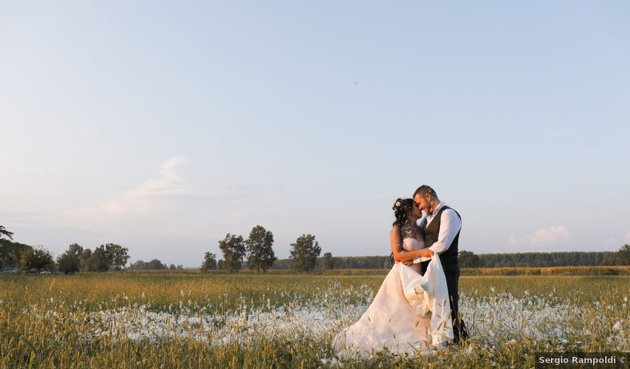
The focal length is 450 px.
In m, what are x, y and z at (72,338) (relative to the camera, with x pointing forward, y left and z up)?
(8.49, 4.55, -2.89)

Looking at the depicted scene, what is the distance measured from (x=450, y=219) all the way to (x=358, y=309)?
658cm

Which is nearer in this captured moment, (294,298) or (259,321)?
(259,321)

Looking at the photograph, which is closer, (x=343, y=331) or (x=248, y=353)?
(x=248, y=353)

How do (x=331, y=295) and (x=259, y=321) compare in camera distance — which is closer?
(x=259, y=321)

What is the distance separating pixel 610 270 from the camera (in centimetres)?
5328

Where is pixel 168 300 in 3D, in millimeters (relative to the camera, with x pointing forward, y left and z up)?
(16266, 5266, -4158)

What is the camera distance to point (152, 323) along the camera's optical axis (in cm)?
940

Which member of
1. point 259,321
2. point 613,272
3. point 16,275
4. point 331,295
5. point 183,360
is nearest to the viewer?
point 183,360

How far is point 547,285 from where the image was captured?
2412 cm

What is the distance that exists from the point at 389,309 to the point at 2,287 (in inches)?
843

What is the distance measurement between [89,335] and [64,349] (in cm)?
173

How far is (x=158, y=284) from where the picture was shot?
23672mm

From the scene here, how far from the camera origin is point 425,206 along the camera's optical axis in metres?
7.86

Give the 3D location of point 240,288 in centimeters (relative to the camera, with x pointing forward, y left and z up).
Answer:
(2092, 343, -479)

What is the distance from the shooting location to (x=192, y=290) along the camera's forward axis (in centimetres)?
1955

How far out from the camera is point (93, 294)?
56.0 ft

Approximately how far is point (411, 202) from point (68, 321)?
7.01 meters

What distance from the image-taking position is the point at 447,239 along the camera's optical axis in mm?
7391

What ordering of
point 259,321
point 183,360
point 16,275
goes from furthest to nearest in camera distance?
point 16,275 > point 259,321 > point 183,360

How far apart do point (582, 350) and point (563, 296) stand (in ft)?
39.9

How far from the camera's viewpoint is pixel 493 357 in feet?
21.8

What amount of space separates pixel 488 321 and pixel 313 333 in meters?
3.80
